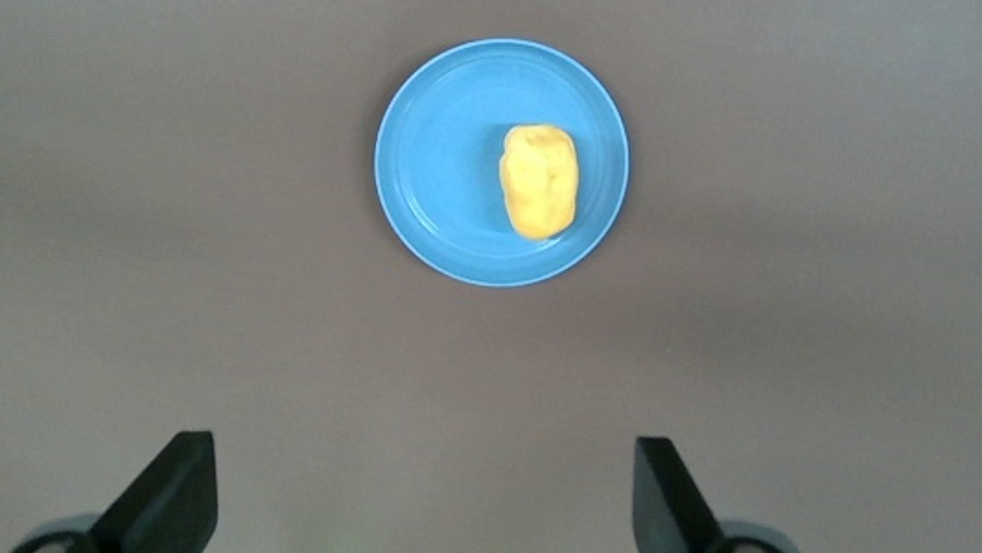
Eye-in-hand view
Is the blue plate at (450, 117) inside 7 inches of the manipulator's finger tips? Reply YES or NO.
NO.
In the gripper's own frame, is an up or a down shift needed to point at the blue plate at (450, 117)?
Up.
